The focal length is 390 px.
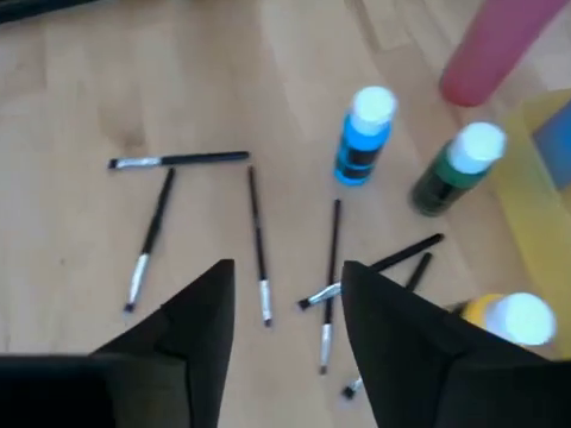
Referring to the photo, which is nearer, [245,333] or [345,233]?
[245,333]

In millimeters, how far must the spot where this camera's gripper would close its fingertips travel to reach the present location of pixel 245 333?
210

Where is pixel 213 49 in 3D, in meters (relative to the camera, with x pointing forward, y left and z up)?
(0.398, 0.076, 0.172)

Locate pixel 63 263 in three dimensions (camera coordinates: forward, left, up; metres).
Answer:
(0.321, 0.193, -0.043)

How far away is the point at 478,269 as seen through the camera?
32.1 centimetres

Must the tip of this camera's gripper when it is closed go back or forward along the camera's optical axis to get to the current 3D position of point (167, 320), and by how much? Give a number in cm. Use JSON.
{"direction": "back", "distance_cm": 4.1}

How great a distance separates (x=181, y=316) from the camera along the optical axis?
70 mm

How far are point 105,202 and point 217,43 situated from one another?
0.202m

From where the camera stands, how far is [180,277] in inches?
12.50

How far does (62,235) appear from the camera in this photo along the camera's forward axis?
1.080ft

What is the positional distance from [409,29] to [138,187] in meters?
0.315

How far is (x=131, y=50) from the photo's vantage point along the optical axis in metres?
0.398

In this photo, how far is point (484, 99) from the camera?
1.197ft

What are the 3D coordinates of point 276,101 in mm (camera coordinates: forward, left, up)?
(375, 9, 109)

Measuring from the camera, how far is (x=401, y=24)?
406 mm

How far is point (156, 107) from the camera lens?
37.4 cm

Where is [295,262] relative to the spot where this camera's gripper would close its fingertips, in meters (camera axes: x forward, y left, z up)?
(0.213, -0.006, -0.022)

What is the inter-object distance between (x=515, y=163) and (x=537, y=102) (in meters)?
0.046

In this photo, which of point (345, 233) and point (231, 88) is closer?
point (345, 233)

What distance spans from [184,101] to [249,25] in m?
0.113

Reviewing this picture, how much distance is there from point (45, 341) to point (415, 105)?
0.386 m

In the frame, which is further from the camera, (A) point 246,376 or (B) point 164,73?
(B) point 164,73

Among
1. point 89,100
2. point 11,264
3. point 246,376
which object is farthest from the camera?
point 89,100

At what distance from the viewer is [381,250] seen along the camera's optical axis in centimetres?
32.6

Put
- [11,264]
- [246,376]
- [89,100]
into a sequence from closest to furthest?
[246,376] → [11,264] → [89,100]

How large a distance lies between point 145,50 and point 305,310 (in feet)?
1.023

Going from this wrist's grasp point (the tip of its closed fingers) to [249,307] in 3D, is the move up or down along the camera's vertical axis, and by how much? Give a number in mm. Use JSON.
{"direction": "down", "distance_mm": 57}
